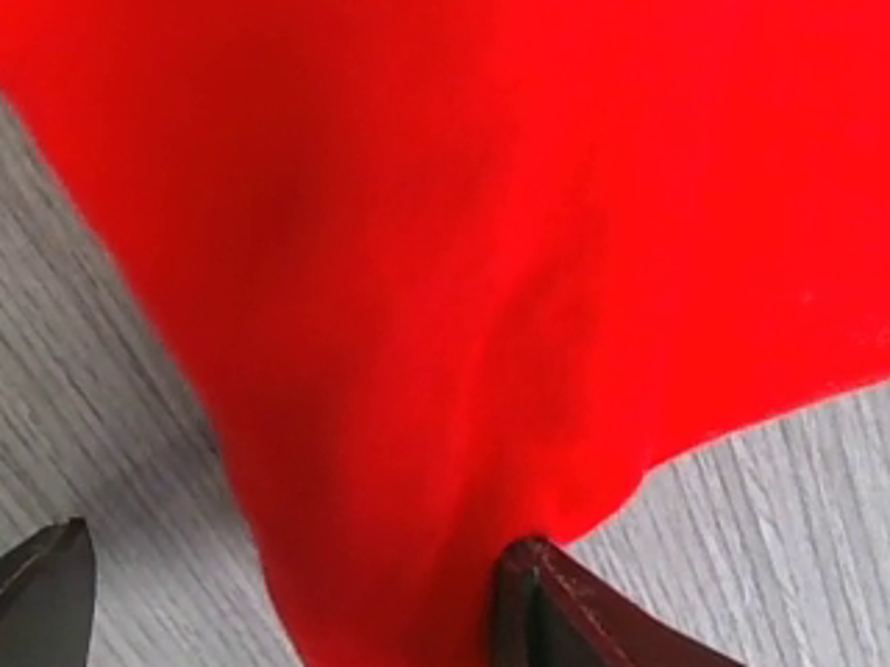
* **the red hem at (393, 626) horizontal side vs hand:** right
